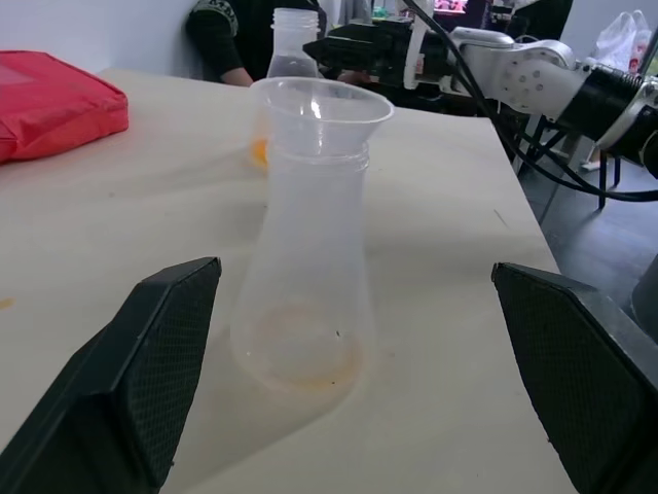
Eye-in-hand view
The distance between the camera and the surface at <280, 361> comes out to 23.2 centimeters.
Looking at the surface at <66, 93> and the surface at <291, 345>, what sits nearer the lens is the surface at <291, 345>.
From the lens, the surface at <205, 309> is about 9.1 centimeters away.
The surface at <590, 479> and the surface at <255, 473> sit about 14.9 centimeters from each other.
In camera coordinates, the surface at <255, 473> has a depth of 17.9 centimeters.
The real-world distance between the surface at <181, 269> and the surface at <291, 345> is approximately 16.4 centimeters.
